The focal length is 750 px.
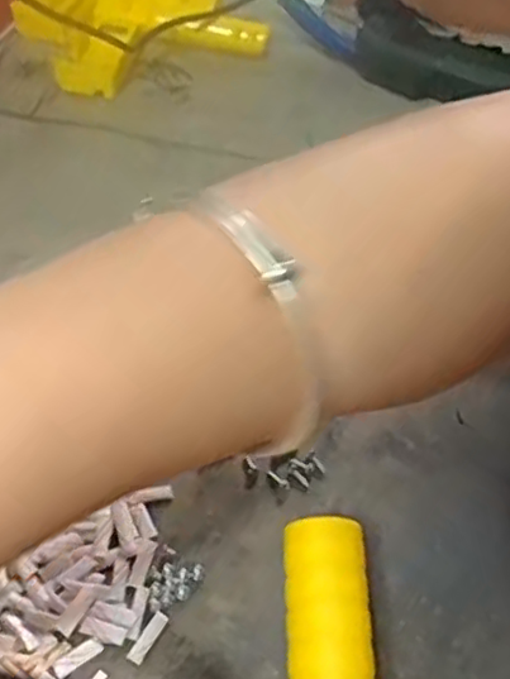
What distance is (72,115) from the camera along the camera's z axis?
567 mm

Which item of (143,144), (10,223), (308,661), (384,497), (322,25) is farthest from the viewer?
(322,25)

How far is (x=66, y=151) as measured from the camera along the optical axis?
0.545 meters

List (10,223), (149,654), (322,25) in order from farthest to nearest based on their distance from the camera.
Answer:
(322,25) > (10,223) > (149,654)

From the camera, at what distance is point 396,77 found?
23.11 inches

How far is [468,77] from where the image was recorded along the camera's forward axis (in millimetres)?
556

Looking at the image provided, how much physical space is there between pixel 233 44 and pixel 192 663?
0.489 m

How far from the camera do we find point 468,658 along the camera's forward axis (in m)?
0.320

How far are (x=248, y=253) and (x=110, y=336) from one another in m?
0.037

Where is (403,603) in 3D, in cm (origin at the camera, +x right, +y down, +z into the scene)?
(6.7, 12.0, 33.5)

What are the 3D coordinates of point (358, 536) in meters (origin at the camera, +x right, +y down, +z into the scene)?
(0.041, 0.079, 0.296)

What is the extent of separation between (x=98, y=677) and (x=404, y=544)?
0.151 metres

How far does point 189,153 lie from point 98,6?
0.636 feet

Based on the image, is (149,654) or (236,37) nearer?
(149,654)

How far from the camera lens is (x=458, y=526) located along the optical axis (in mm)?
360

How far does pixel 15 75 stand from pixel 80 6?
0.311 feet

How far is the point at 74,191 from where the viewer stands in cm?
51.6

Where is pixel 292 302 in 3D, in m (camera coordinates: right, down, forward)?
(0.008, -0.008, 0.166)

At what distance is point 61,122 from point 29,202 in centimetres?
8.9

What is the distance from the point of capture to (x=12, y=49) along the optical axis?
607 millimetres

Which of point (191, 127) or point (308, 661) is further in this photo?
point (191, 127)

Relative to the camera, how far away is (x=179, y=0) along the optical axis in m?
0.652

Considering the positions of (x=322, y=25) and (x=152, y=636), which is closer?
(x=152, y=636)
